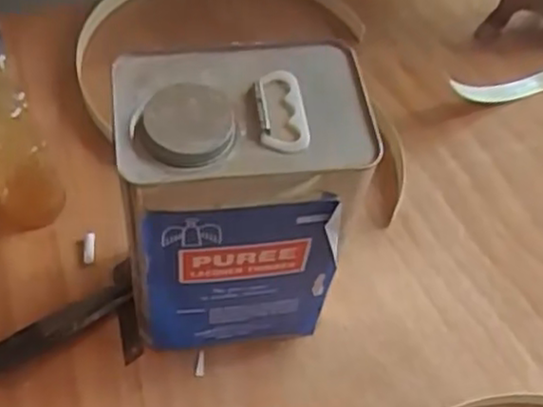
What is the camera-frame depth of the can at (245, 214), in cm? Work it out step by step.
Edge pixels: (245, 47), (245, 341)
True size across the view: about 21.9 cm
Size in pixels = 341 - 47 = 294 px
Focal length: about 710 px
Depth = focal length * true size / size in pixels = 710 * 21.9 / 294 = 52.9 cm
